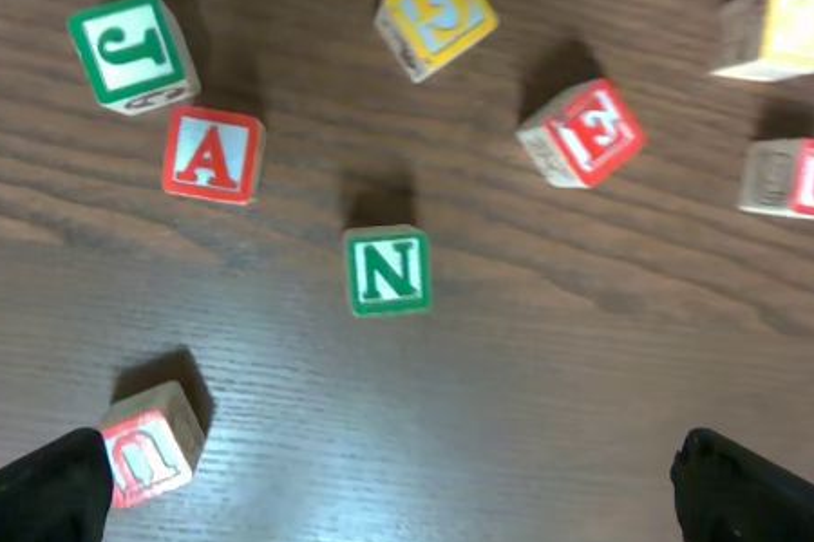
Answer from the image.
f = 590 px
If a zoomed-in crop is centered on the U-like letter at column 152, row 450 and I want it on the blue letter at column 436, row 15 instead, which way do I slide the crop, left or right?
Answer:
right
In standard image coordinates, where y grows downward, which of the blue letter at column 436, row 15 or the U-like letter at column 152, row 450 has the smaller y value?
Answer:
the blue letter
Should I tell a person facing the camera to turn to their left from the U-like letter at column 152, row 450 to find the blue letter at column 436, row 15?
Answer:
yes
